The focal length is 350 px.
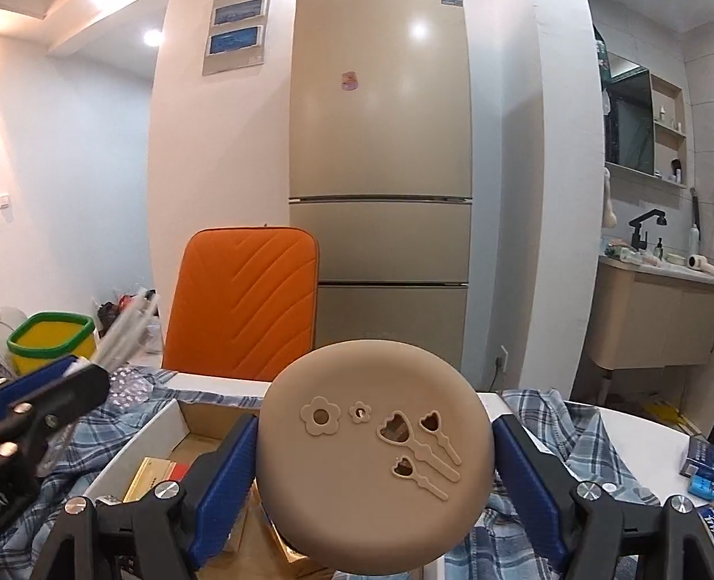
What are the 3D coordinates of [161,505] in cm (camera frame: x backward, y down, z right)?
(-6.2, 4.8, -4.7)

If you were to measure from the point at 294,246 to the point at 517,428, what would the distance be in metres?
0.524

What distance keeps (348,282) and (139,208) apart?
9.179 ft

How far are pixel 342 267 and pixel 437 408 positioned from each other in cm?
92.4

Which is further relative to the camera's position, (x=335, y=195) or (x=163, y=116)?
(x=163, y=116)

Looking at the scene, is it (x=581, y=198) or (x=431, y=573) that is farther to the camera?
(x=581, y=198)

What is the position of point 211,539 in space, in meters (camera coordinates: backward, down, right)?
(-0.063, 0.058, -0.036)

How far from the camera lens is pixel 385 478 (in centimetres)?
9.5

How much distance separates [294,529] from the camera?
87 millimetres

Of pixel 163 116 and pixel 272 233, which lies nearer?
pixel 272 233

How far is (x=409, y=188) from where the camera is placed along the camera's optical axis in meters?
0.952

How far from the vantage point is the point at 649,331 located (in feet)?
3.324

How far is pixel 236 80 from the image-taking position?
138.2cm

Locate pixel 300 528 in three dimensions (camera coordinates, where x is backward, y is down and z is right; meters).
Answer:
(-0.086, 0.070, -0.018)

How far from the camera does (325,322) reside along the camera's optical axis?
106.7cm

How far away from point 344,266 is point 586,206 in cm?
81.8

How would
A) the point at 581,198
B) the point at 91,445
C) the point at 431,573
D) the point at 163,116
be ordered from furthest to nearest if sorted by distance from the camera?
the point at 163,116
the point at 581,198
the point at 91,445
the point at 431,573

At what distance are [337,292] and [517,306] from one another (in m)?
0.679

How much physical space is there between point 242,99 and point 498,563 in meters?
1.751

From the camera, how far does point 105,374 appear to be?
5.01 inches

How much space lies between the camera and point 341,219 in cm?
98.9

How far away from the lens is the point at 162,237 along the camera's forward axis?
159.5 cm

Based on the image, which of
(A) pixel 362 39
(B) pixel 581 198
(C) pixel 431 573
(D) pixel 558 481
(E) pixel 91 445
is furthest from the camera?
(B) pixel 581 198
